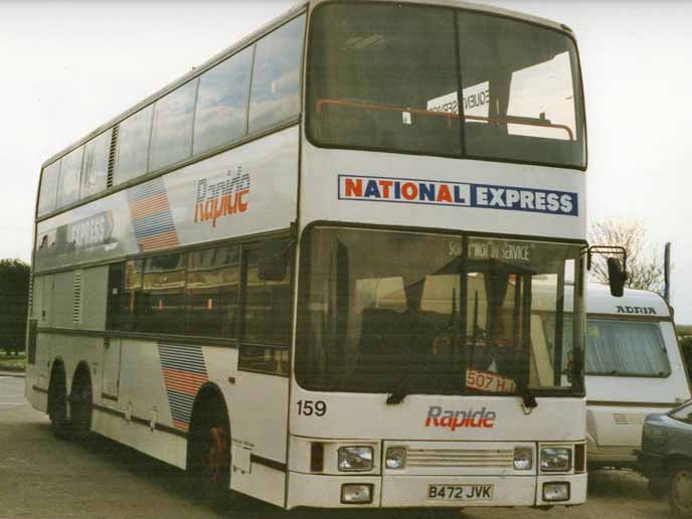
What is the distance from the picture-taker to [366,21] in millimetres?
9000

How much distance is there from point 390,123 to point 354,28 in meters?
0.80

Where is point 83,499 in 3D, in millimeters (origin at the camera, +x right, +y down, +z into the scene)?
(-2485, 2275, 11043)

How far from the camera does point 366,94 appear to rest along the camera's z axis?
8789 mm

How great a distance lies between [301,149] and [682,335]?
56.6 feet

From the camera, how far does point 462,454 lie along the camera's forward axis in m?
8.68

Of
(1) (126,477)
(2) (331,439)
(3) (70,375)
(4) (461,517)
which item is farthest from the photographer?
(3) (70,375)

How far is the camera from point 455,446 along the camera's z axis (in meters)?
8.67

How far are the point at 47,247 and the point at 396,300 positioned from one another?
10619mm

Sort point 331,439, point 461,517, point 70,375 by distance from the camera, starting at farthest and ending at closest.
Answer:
point 70,375 → point 461,517 → point 331,439

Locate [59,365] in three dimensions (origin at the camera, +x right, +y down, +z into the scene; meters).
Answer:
(-4.07, 1.51, 16.57)

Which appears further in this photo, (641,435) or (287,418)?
(641,435)

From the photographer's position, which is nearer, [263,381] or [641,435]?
[263,381]

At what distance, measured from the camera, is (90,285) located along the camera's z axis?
15.1 meters

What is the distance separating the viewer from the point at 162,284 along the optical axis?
12051 mm

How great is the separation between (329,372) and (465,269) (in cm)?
130

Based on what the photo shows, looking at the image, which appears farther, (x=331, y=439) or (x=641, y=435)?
(x=641, y=435)

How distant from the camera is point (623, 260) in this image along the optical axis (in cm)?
953

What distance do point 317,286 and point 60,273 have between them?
9265 mm

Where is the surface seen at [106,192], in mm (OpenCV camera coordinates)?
(-3044, -849, 14776)

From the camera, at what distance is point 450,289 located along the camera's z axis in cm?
866

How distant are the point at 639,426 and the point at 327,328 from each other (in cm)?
602

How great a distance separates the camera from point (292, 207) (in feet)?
29.0
